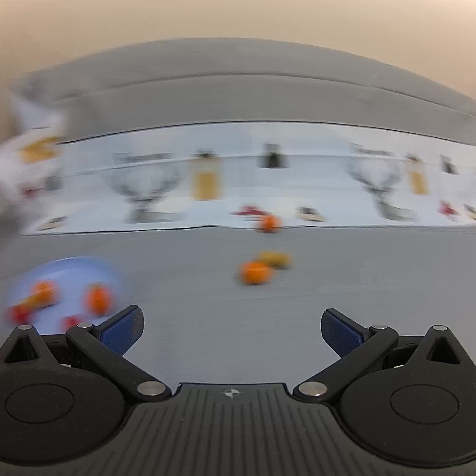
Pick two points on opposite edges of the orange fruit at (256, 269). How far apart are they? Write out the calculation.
True size ≈ 3.5 cm
Edges: (256, 261), (256, 284)
Size in pixels = 284 - 261 = 23 px
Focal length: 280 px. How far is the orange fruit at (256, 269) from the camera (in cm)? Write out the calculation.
Depth = focal length × true size / size in pixels = 280 × 3.5 / 23 = 42.6 cm
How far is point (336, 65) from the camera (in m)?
0.59
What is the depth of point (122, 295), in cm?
35.5
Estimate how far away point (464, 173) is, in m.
0.66
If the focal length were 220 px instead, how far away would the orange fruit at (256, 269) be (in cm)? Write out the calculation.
Depth = focal length × true size / size in pixels = 220 × 3.5 / 23 = 33.5 cm
